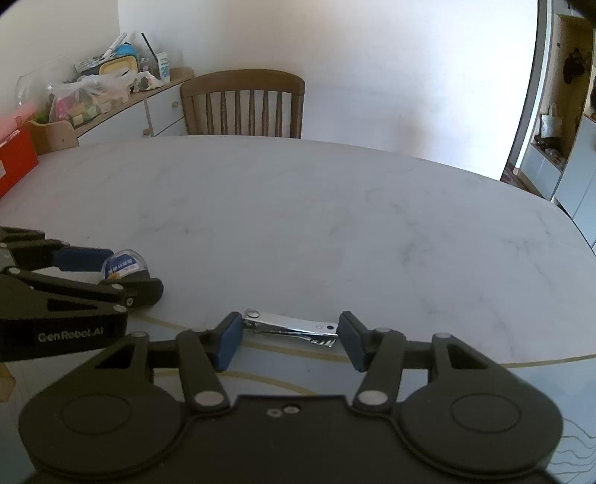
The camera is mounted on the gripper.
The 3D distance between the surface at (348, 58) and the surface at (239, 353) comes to 0.96 metres.
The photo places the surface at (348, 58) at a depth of 0.75 metres.
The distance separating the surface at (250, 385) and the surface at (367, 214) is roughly 0.18 metres.
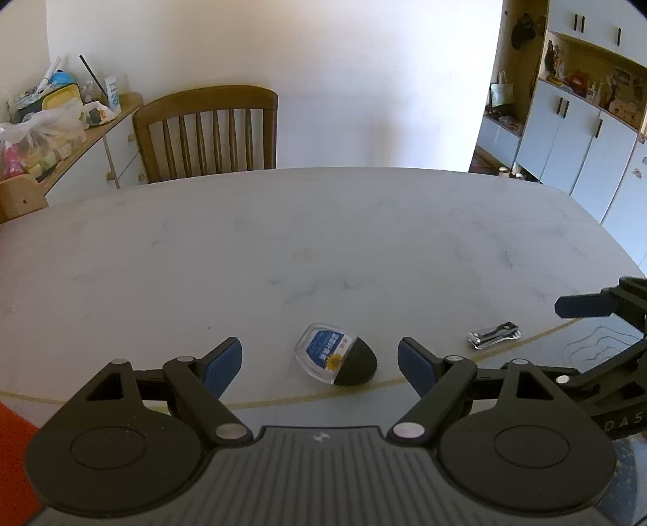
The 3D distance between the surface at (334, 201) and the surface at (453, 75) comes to 0.97 metres.
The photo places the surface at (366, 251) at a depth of 0.28 metres.
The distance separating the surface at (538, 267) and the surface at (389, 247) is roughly 0.18 metres.
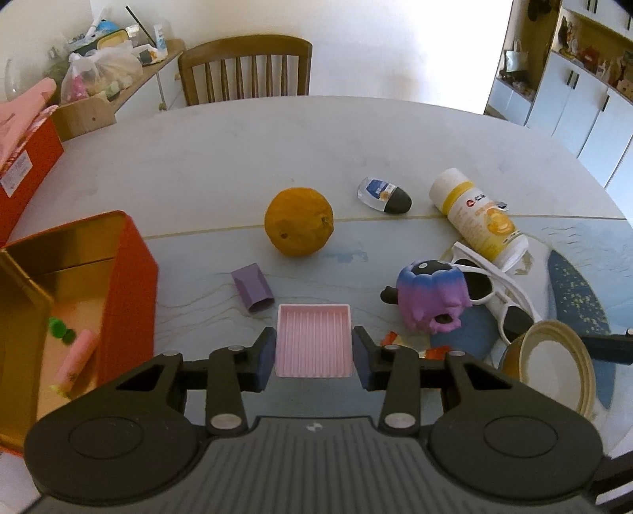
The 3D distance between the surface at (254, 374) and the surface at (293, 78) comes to 1.04 metres.
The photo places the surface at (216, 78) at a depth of 0.85 metres.
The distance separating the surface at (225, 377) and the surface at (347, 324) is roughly 0.08 metres.
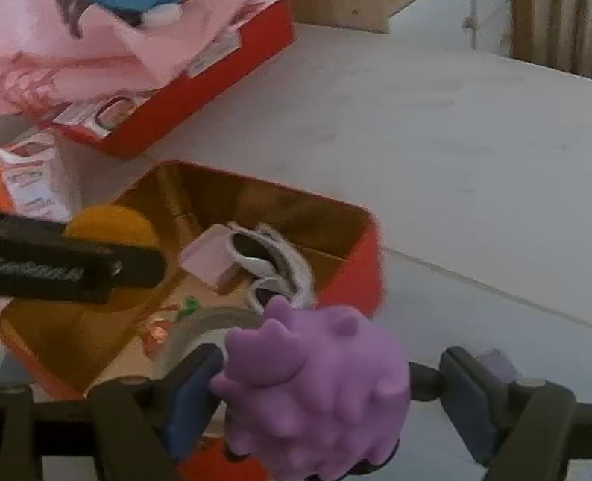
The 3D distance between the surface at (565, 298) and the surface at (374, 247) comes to 0.13 metres.
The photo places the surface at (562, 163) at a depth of 0.42 metres.
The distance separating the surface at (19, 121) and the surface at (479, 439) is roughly 0.68 metres.
